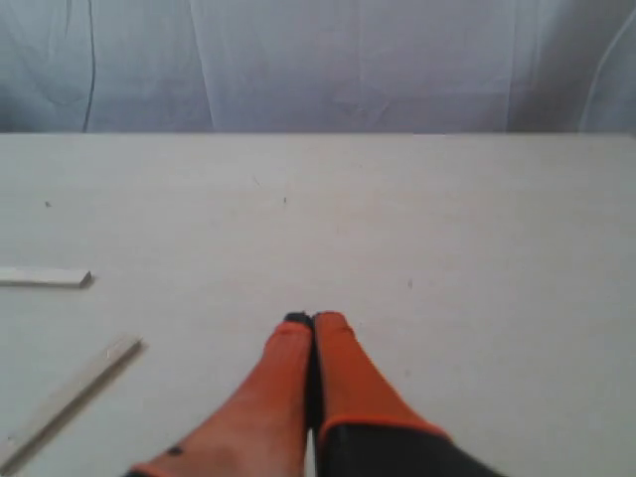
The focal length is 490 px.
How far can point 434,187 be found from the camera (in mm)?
550

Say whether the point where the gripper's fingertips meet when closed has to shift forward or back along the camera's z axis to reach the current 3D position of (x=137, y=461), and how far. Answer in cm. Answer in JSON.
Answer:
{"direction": "forward", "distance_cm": 17.3}

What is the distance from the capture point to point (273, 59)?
73.7 centimetres

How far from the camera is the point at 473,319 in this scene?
37.8 centimetres

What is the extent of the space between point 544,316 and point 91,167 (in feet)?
1.755

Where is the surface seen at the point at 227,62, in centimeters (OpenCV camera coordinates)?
(-13.6, -23.8, 74.7)

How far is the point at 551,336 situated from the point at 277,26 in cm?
55.3

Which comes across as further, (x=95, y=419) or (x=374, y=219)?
(x=374, y=219)

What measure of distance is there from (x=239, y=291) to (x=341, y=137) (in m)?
0.327

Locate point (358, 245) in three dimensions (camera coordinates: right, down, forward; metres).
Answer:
(0.039, 0.026, 0.463)

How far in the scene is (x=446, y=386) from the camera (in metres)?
0.329

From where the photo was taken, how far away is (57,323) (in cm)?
39.1

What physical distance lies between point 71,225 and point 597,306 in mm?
493

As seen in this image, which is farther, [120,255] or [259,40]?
[259,40]

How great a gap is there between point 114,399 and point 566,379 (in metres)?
0.302

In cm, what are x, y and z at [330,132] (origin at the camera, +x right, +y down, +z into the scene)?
(2.2, -13.9, 79.2)

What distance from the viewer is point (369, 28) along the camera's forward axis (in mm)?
698

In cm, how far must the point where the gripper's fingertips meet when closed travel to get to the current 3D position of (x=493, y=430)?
23.3

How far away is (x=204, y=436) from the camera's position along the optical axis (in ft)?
0.223

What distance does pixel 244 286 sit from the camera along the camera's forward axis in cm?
42.0

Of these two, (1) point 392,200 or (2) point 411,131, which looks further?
(2) point 411,131

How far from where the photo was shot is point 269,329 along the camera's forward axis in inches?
14.84

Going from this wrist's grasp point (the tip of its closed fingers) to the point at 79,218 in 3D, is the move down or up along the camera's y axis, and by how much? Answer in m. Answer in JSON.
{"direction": "up", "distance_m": 0.032}

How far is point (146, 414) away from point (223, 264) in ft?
0.505

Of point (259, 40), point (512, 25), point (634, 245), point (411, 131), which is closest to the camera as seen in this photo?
point (634, 245)

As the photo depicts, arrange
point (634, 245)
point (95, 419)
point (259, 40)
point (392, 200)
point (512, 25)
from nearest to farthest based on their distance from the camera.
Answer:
point (95, 419)
point (634, 245)
point (392, 200)
point (512, 25)
point (259, 40)

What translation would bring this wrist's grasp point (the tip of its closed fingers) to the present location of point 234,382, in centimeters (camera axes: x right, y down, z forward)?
(-5.6, 8.1, 21.8)
